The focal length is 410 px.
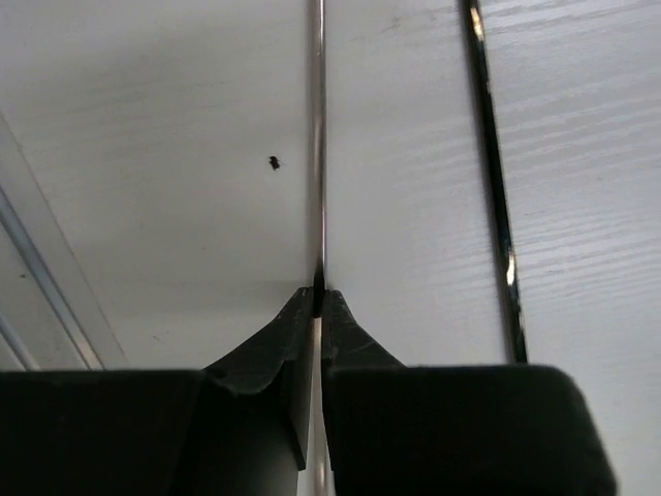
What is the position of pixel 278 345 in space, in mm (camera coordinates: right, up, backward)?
(-12, -21, -91)

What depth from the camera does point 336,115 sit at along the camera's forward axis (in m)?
0.125

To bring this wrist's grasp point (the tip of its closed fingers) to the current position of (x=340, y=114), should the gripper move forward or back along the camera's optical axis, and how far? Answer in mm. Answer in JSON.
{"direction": "back", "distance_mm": 24}

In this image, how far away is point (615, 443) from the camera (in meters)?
0.184

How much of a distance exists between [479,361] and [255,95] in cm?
13.2

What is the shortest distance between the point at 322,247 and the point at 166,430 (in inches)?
4.50

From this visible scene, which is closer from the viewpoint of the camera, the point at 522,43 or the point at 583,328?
the point at 522,43

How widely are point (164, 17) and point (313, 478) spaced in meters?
0.196

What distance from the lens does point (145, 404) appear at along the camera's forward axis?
0.105 feet

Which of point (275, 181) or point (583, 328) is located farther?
point (583, 328)

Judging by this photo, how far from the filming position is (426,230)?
0.141 m

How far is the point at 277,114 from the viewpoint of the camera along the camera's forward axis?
125 millimetres

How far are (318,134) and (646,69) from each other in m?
0.100

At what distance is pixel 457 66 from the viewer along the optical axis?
119mm

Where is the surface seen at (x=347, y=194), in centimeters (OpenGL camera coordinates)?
(0.5, 2.0, -13.6)

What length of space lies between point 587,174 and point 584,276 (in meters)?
0.039

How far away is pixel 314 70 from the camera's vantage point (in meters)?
0.120

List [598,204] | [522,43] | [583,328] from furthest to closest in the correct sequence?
[583,328] > [598,204] > [522,43]

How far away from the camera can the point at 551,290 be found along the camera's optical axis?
5.95 inches

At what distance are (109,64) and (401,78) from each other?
8.7 cm

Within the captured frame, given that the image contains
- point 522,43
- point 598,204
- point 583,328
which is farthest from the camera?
point 583,328

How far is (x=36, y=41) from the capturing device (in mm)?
118

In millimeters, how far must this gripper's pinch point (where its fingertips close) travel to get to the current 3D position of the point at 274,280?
17

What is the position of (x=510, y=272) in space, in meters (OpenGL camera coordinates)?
(0.065, -0.007, -0.148)

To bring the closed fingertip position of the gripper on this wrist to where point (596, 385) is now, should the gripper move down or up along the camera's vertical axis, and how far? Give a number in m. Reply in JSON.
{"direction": "down", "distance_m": 0.040}

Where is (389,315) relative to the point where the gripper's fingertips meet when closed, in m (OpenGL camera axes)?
(0.028, -0.008, -0.007)
